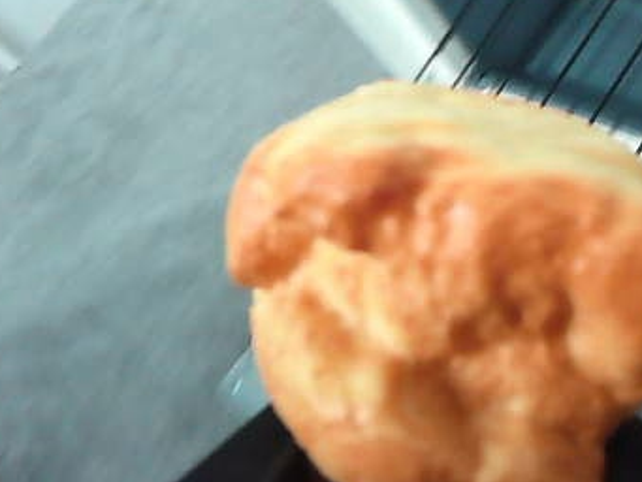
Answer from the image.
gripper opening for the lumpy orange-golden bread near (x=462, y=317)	45 mm.
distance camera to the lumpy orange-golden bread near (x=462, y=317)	76 mm.
